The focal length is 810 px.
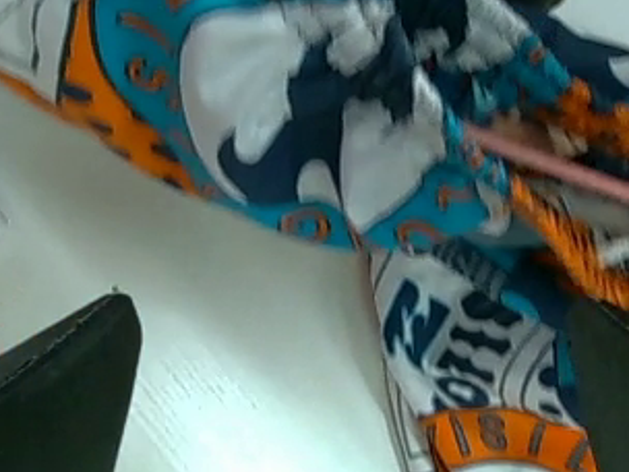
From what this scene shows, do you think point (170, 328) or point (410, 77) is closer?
point (410, 77)

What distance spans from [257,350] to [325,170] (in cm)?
19.5

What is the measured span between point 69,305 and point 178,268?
0.055 meters

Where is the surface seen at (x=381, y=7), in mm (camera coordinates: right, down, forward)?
(16, -54, 188)

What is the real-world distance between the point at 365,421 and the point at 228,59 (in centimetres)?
25.5

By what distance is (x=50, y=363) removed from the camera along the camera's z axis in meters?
0.113

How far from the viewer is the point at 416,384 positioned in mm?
391

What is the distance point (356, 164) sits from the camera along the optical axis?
0.225 meters

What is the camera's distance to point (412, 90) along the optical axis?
19.5 cm

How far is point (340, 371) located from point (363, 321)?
30 mm

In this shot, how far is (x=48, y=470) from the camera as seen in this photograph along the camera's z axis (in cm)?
11.2

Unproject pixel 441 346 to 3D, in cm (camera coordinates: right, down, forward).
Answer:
(6.2, 5.4, 39.1)

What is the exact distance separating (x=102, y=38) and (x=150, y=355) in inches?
8.11

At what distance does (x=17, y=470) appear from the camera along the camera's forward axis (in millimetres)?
102

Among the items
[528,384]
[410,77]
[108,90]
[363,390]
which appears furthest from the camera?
[363,390]

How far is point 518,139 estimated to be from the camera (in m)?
0.218

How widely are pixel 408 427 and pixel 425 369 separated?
1.52 inches

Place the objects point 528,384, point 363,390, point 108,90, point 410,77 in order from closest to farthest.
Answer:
point 410,77, point 108,90, point 528,384, point 363,390

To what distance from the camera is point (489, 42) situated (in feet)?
0.679

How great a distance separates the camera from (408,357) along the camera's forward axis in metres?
0.395

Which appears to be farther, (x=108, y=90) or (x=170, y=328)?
(x=170, y=328)

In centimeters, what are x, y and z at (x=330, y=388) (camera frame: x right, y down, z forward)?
(0.8, 7.8, 41.6)

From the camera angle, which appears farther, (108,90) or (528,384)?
(528,384)
